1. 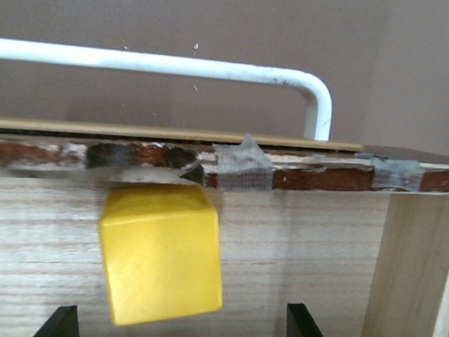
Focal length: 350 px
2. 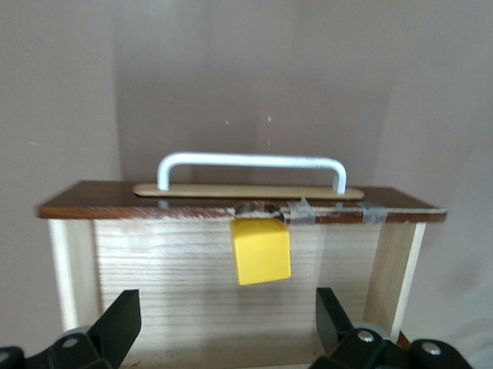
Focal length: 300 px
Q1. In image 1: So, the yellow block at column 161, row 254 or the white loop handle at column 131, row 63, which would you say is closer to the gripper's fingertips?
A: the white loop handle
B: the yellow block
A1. B

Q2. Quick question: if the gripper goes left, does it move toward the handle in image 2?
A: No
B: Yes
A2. B

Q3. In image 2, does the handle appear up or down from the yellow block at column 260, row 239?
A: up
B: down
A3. A

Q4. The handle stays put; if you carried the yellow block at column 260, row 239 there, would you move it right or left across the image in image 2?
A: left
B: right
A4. A

